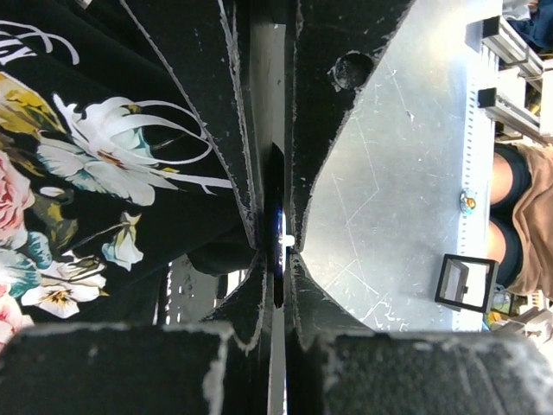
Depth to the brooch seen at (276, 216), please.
Around 12.4 centimetres.
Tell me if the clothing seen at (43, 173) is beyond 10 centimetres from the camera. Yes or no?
yes
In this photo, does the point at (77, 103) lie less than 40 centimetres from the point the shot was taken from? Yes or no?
yes
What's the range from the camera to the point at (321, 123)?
Approximately 8.8 centimetres.
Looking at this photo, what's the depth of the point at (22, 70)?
Maybe 19.4 centimetres.
